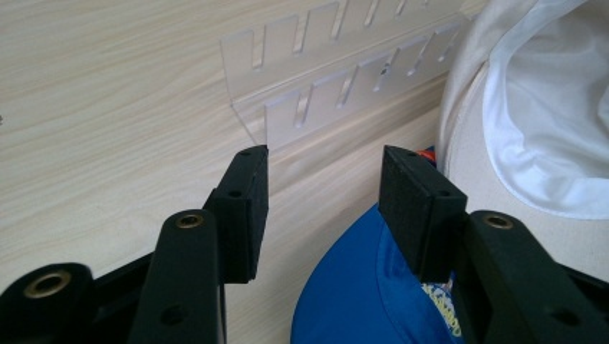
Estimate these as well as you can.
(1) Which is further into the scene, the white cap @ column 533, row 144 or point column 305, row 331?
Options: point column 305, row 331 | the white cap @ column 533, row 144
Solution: the white cap @ column 533, row 144
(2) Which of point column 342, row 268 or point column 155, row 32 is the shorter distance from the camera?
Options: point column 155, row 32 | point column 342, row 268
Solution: point column 342, row 268
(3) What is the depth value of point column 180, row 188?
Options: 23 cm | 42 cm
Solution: 23 cm
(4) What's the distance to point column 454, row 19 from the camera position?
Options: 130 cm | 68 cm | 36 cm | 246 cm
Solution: 36 cm
